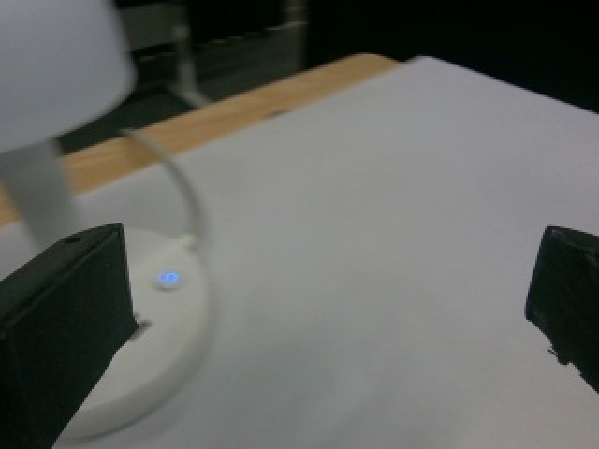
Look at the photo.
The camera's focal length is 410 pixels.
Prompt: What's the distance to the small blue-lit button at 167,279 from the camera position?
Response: roughly 21.9 cm

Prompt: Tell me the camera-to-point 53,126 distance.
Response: roughly 11.3 cm

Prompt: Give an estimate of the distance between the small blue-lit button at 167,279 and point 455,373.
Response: roughly 16.4 cm

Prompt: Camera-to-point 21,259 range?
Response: roughly 26.4 cm

